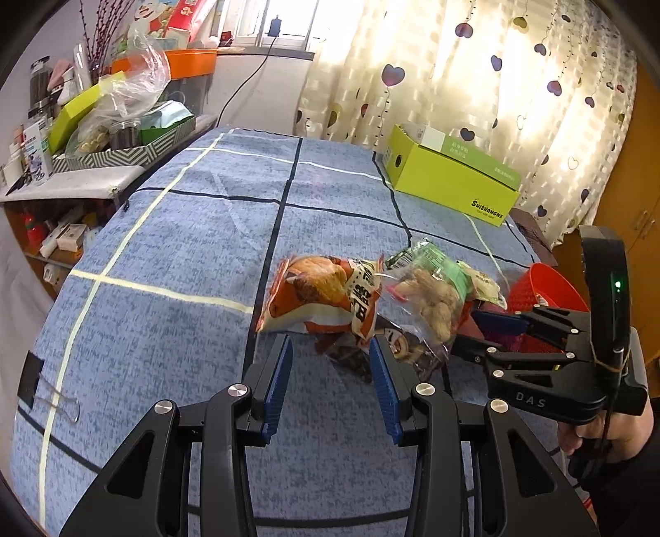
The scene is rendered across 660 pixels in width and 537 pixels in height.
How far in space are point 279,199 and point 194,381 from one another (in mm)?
237

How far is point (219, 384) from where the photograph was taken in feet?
0.49

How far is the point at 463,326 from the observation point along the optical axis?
19.1 cm

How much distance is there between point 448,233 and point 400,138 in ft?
0.68

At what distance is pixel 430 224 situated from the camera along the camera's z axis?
36.3 centimetres

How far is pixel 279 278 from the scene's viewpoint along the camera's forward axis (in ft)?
0.60

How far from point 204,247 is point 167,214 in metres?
0.08

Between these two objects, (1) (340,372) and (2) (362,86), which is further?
(2) (362,86)

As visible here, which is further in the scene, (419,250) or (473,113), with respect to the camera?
(473,113)

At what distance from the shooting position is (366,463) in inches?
5.32

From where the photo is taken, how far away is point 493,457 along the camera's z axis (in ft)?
0.15

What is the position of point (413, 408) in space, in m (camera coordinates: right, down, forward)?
(0.029, 0.044, 0.073)

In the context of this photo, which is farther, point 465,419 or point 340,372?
point 340,372

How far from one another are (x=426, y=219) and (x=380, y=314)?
0.814ft

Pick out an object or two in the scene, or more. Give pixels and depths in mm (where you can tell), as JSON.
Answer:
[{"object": "red basket", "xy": [545, 289], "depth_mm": 314}, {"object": "clear green-labelled biscuit bag", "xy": [433, 289]}, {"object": "dark packet", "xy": [351, 355], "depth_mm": 182}, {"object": "orange chip bag", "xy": [322, 295], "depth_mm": 166}, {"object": "lime green box", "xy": [450, 174], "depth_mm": 387}]

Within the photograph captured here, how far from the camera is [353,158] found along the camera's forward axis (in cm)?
46.2

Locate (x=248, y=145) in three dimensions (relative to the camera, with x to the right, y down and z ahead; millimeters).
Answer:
(-149, -245, 410)

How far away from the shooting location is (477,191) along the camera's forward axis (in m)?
0.41
